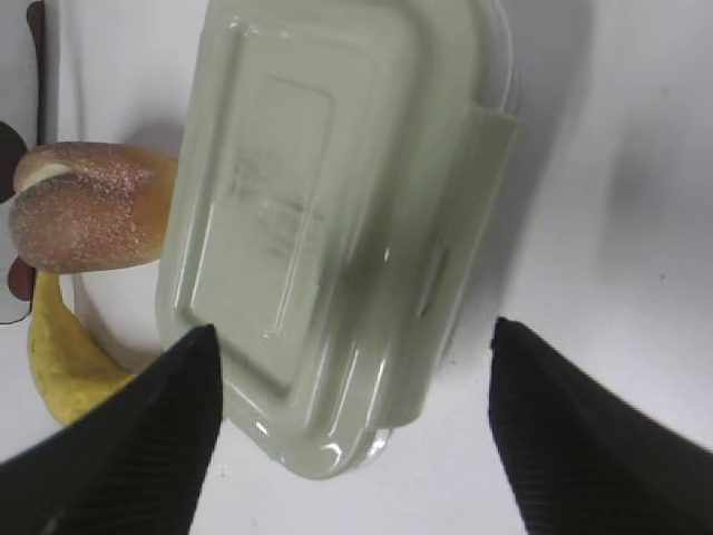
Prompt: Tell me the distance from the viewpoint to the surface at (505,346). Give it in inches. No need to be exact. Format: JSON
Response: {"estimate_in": 4}

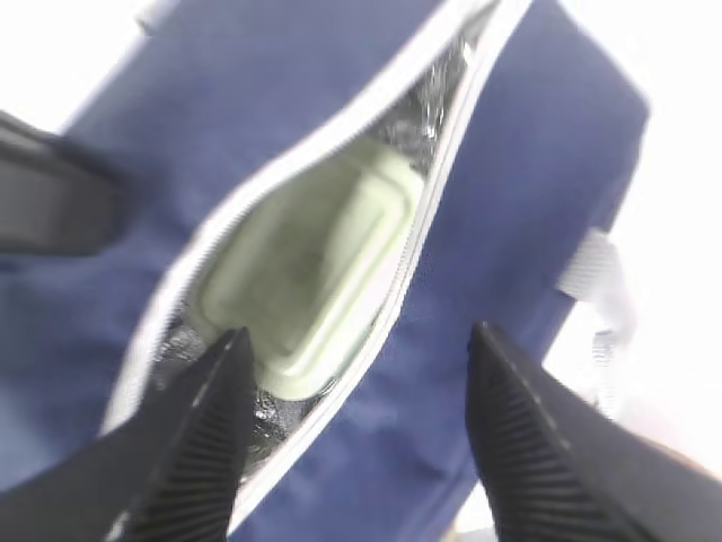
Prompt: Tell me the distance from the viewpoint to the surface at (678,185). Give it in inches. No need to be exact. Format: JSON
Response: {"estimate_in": 9}

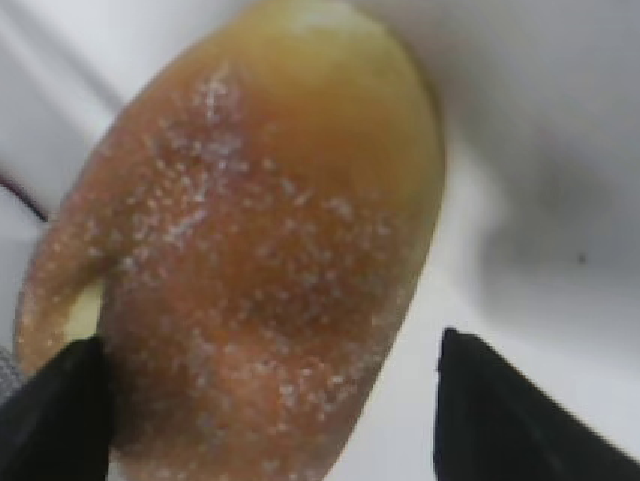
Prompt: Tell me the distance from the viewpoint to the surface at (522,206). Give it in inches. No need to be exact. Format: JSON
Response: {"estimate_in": 5}

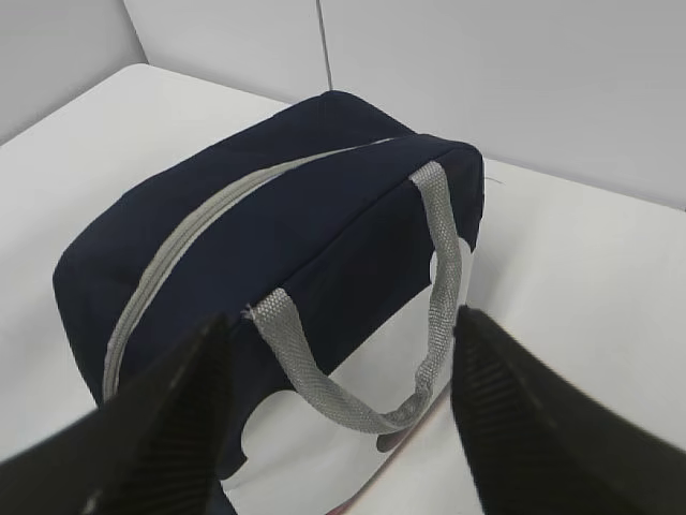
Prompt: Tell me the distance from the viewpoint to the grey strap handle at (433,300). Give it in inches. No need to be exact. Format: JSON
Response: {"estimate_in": 13}

